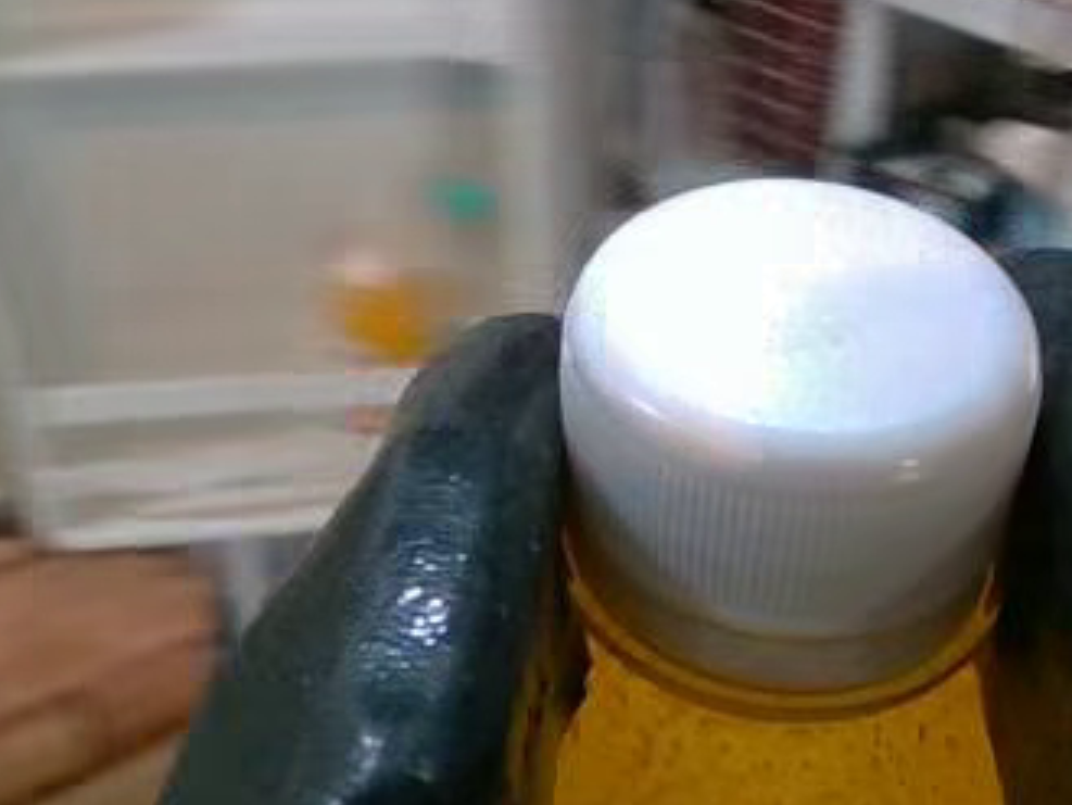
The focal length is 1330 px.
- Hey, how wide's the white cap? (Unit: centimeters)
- Roughly 2.6 cm.
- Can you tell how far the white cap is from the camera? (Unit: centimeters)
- The white cap sits about 7.2 cm away.
